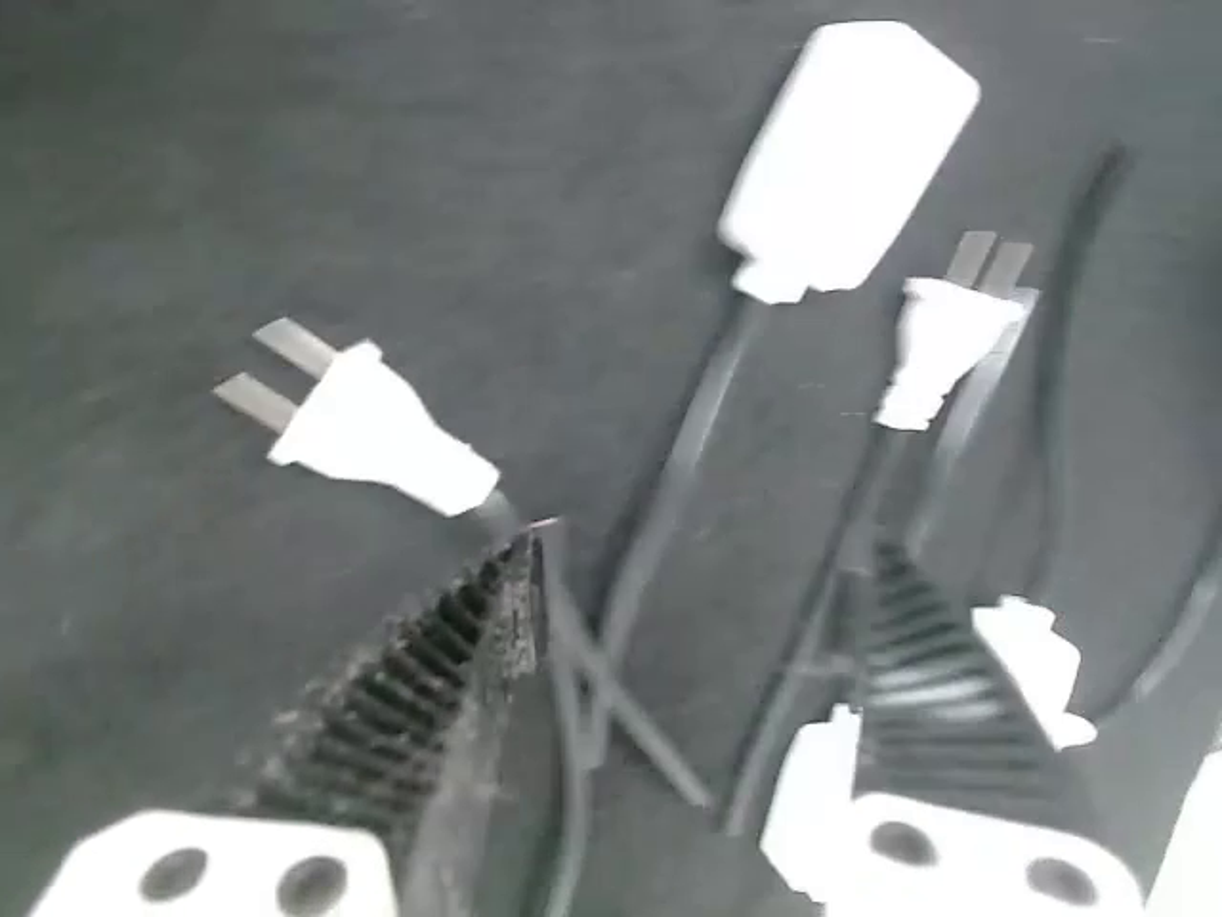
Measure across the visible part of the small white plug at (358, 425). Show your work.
Physical span ~ 2.8 cm
Endpoints: (342, 478), (381, 354)
Span in pixels = sqrt((381 - 342)**2 + (478 - 354)**2) = 130 px
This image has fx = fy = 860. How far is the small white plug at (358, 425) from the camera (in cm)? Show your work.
Distance from the camera = focal length * physical span / span in pixels = 860 * 2.8 / 130 = 18.5 cm
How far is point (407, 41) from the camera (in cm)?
16.6
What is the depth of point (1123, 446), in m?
0.307
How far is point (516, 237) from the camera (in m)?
0.187
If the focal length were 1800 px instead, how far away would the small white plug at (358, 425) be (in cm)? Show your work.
Distance from the camera = focal length * physical span / span in pixels = 1800 * 2.8 / 130 = 38.8 cm
